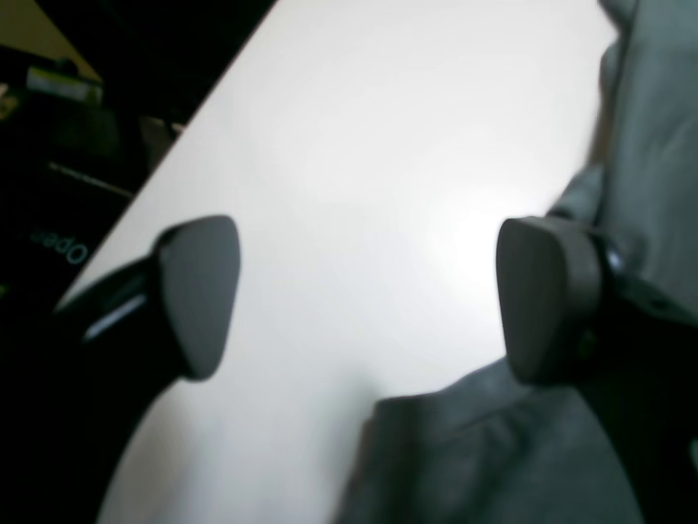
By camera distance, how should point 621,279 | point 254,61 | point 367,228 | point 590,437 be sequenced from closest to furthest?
1. point 621,279
2. point 590,437
3. point 367,228
4. point 254,61

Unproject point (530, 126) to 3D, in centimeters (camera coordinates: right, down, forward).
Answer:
(11.8, -8.8, 25.0)

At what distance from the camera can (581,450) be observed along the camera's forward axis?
17.5cm

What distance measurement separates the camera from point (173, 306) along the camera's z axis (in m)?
0.075

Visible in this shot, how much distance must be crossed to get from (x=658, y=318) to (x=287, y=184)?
0.734 ft

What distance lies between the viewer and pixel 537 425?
0.182m

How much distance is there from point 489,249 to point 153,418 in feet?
0.659

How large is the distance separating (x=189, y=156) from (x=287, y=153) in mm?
67

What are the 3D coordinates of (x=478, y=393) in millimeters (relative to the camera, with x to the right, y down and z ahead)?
(64, 65, 191)

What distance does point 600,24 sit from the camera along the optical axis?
279 mm

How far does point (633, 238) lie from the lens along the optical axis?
20.9 cm

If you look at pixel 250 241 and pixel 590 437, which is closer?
pixel 590 437

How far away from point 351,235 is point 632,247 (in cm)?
15.6

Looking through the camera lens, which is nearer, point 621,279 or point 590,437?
point 621,279

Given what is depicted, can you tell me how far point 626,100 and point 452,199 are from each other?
125mm

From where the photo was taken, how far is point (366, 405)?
19.6cm

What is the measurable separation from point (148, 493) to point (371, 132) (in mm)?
239

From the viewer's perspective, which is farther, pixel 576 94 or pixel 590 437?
pixel 576 94

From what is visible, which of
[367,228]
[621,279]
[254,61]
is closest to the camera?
[621,279]

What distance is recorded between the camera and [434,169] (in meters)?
0.246

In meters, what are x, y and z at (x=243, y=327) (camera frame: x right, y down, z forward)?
(-0.058, 0.036, 0.221)

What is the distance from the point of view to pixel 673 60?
0.787ft

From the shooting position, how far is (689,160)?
0.221 meters
